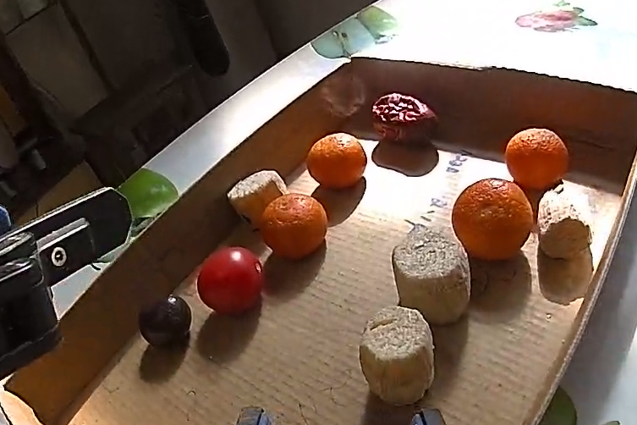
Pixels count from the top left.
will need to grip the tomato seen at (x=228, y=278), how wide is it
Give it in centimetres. The tomato seen at (x=228, y=278): about 3.1 centimetres.
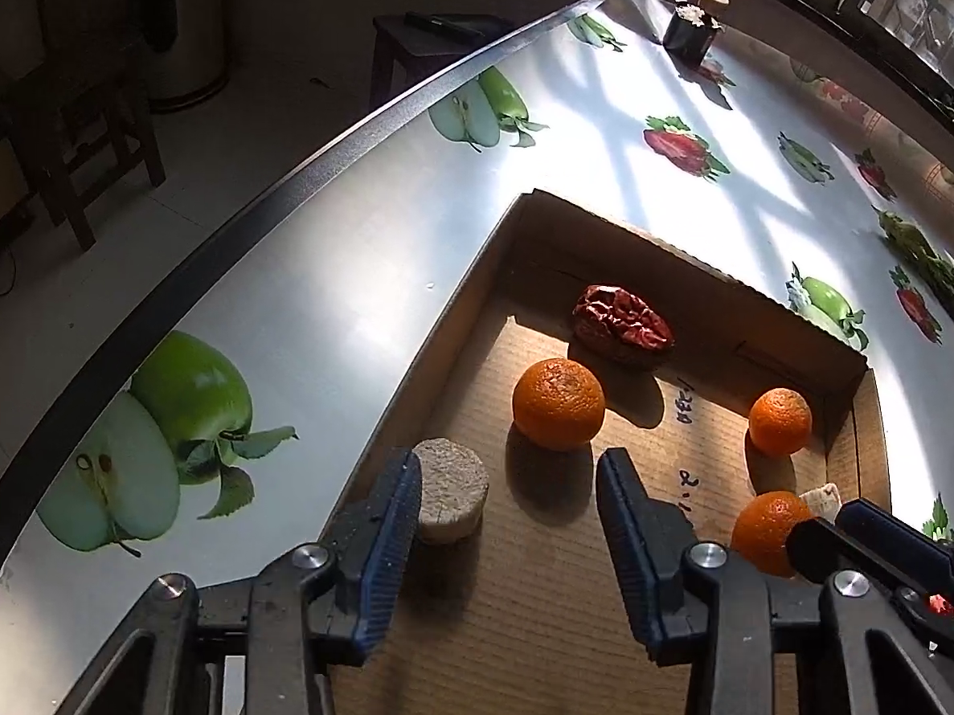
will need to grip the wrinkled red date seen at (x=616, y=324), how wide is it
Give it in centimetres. The wrinkled red date seen at (x=616, y=324): about 2.8 centimetres.
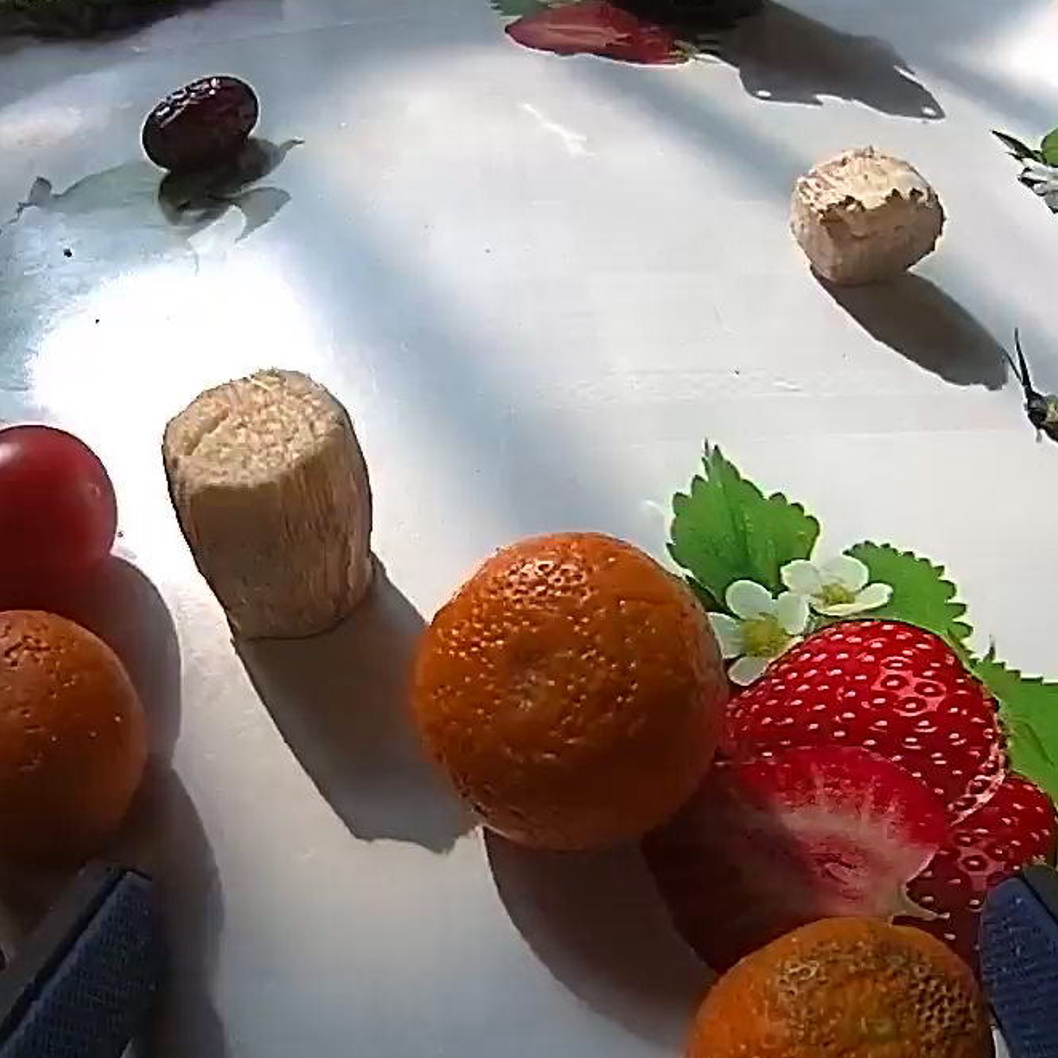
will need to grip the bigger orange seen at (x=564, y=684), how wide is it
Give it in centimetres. The bigger orange seen at (x=564, y=684): about 3.3 centimetres.
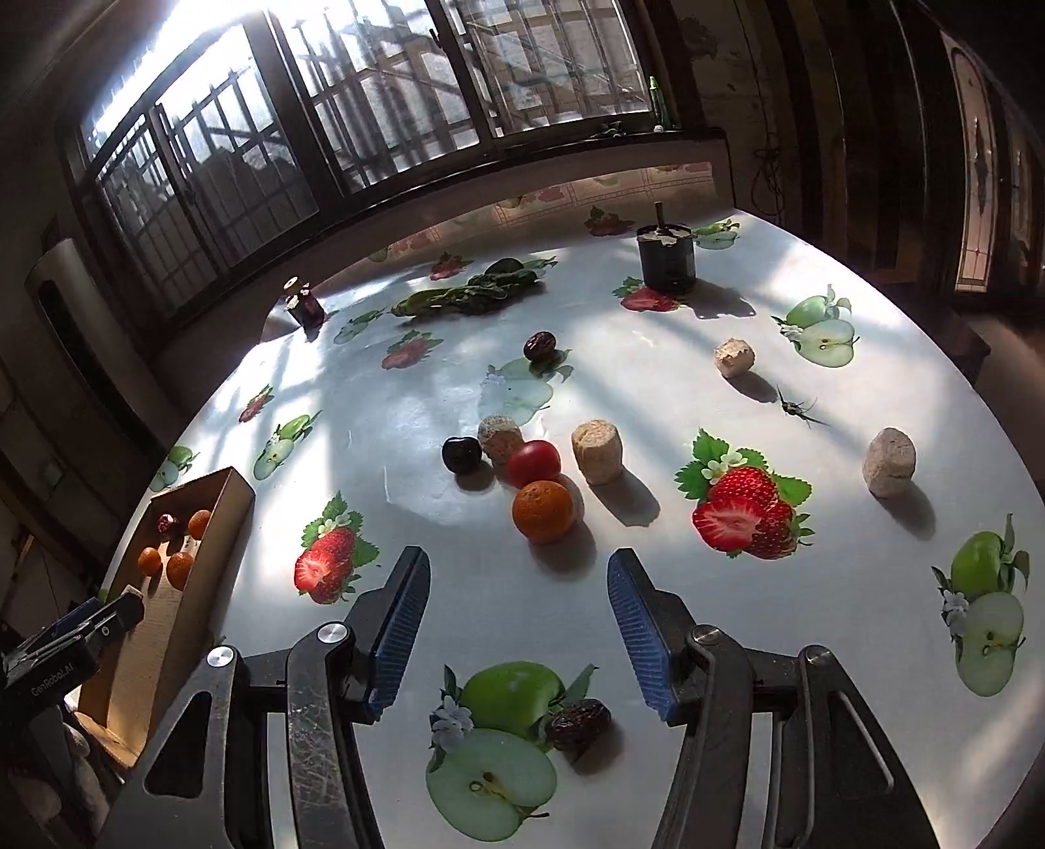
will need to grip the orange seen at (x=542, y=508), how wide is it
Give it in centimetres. The orange seen at (x=542, y=508): about 3.2 centimetres.
